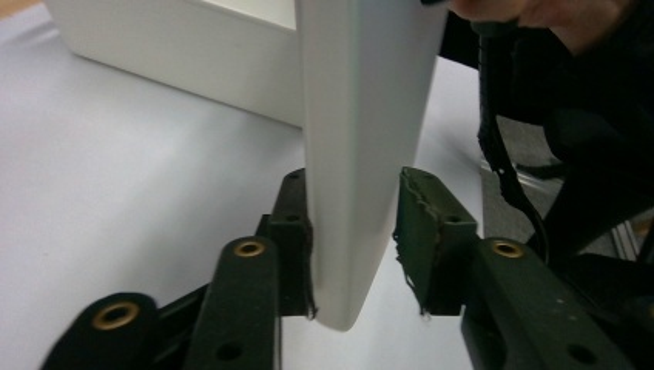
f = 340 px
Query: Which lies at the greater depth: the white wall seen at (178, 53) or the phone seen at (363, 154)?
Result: The white wall
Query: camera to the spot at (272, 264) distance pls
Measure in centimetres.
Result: Roughly 6.8 centimetres
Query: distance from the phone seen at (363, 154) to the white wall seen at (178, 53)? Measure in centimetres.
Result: Roughly 25.9 centimetres
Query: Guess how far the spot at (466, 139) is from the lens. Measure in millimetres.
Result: Roughly 351 millimetres
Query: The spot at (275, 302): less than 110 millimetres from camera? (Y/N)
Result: Y
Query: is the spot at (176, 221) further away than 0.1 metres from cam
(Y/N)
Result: Y
